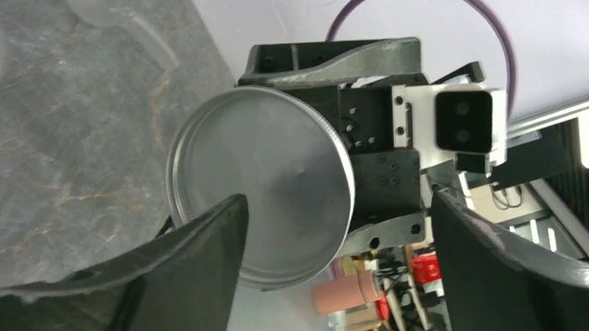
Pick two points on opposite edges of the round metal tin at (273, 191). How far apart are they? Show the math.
Real size ≈ 8.3 cm
Endpoints: (188, 120), (340, 247)
Size in the image = √((340 - 188)² + (247 - 120)²) = 198 px
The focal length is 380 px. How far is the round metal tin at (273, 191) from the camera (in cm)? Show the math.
Depth = focal length · real size / size in the image = 380 · 8.3 / 198 = 15.9 cm
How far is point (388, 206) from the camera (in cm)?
24.8
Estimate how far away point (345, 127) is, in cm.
24.7
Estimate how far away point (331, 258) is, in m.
0.152
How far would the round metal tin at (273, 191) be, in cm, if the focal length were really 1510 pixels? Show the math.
Depth = focal length · real size / size in the image = 1510 · 8.3 / 198 = 63.3 cm
